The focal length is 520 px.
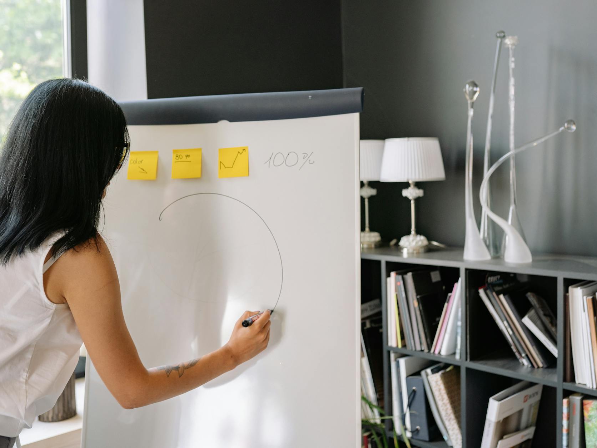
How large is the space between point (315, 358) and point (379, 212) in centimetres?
126

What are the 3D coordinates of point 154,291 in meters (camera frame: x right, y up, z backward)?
(-0.39, -0.18, -1.41)

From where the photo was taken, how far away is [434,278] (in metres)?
1.95

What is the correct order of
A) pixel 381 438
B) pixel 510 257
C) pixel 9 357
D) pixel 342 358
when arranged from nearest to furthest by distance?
pixel 9 357 → pixel 342 358 → pixel 510 257 → pixel 381 438

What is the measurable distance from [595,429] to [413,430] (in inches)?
24.2

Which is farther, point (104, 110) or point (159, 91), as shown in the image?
point (159, 91)

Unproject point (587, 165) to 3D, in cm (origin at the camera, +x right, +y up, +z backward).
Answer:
(99, 20, -180)

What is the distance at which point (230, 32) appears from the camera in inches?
80.7

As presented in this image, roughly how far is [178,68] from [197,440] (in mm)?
1239

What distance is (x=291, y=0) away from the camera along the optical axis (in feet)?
7.54

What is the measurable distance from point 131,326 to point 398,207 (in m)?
1.33

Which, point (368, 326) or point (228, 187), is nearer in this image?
point (228, 187)

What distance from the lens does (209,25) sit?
1.97 m

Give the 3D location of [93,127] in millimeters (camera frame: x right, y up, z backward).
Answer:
(-407, 192, -1039)

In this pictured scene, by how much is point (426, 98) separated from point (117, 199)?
137 centimetres

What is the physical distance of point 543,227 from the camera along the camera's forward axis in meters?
1.92

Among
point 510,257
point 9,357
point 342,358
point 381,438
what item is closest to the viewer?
point 9,357

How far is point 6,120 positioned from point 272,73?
104cm

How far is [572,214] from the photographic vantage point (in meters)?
1.85

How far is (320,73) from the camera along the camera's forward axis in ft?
7.99

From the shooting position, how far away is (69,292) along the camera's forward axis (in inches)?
39.4

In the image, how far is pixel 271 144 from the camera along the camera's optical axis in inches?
52.0

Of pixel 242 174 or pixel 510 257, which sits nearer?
pixel 242 174
